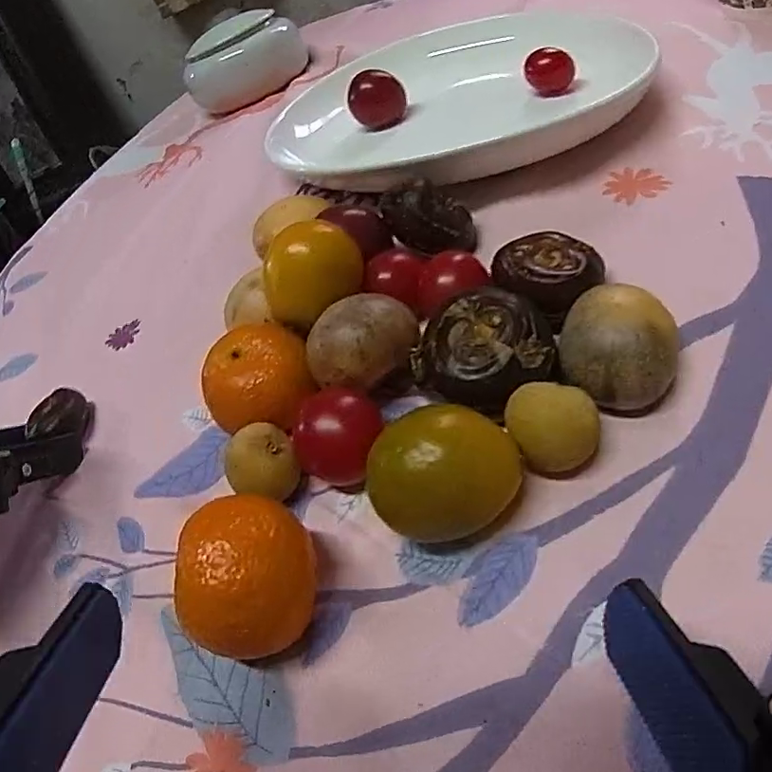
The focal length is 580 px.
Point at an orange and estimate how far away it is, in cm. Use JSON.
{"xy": [244, 577], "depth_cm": 14.2}
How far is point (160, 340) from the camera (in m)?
0.307
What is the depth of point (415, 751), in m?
0.132
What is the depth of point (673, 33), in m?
0.320
